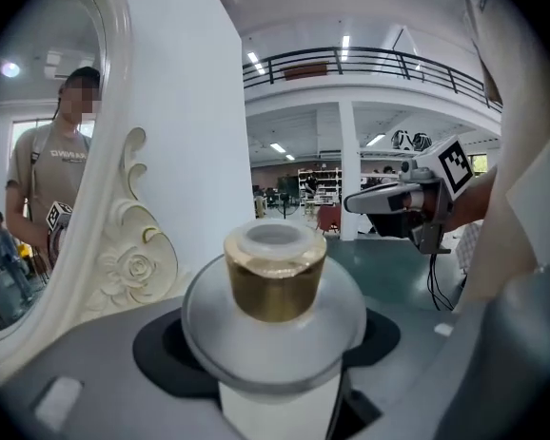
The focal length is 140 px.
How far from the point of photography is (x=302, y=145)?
426.0 cm

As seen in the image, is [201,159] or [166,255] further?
[201,159]

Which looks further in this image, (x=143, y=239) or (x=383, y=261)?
(x=383, y=261)

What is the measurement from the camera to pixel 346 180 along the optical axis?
7.038 feet

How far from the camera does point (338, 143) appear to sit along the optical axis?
12.474ft

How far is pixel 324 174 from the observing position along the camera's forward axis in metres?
4.431

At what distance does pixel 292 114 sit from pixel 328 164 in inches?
98.12

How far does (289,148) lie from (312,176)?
45.05 inches

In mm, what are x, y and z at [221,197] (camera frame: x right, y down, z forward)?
(-185, -80, 473)

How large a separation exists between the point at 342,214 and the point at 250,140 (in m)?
3.295

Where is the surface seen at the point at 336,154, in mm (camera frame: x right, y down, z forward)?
(2008, -2150, 4293)

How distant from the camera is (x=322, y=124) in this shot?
2.886 m

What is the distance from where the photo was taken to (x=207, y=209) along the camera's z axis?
1.321ft

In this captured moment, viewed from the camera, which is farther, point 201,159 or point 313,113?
point 313,113

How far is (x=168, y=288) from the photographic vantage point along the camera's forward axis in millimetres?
222

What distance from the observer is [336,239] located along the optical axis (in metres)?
2.574

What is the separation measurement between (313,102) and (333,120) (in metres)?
0.953
